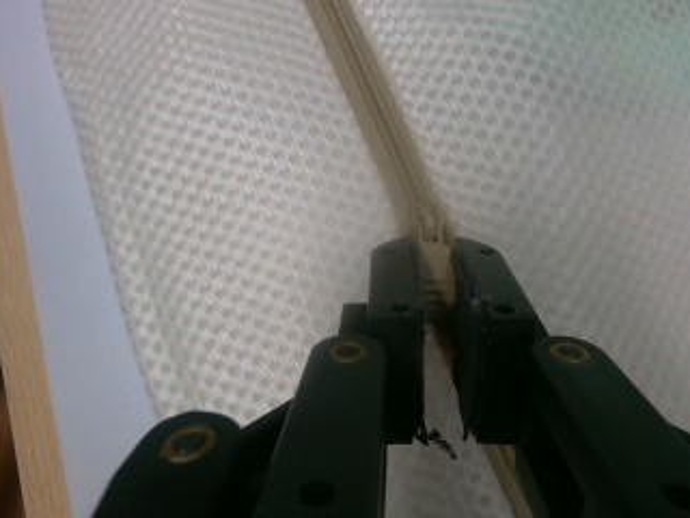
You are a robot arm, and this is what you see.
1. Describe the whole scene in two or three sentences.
Two dark gripper fingers are closed around a small beige piece on a long, ridged beige strip. The strip lies over a pale, translucent sheet with a repeating textured pattern. A plain pale band and a wood-coloured edge run along the left side.
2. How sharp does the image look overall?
The image looks rather soft and slightly blurry.
3. So is the surface at [80, 182] further from the camera than 20 cm, would you say? (Y/N)
N.
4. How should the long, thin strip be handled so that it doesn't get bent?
Gently, without twisting it
5. please estimate depth for the zipper track near [361, 87]
Tell me briefly.
About 12 cm from the camera.
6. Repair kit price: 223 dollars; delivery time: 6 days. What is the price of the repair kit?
The repair kit costs 223 dollars.
